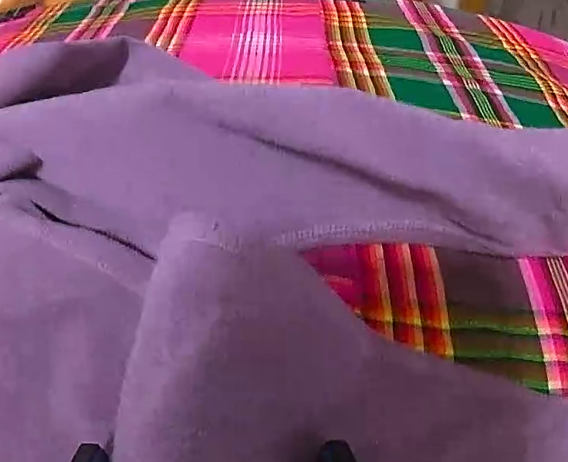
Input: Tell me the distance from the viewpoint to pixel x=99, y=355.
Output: 12.7 cm.
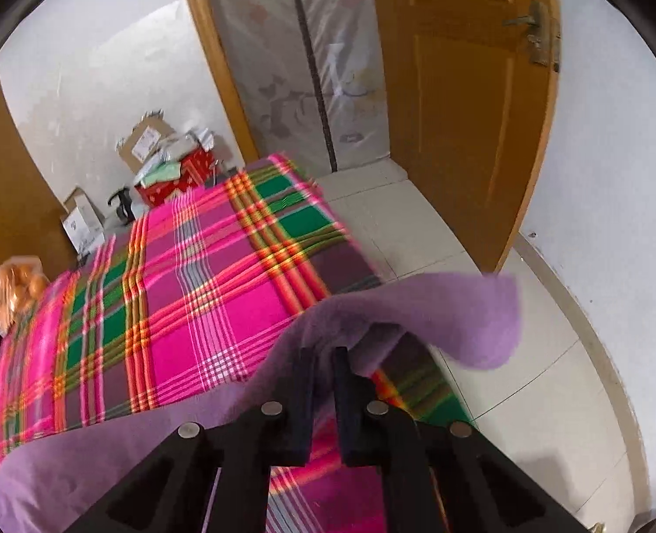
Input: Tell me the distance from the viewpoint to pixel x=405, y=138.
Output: 128.4 cm.
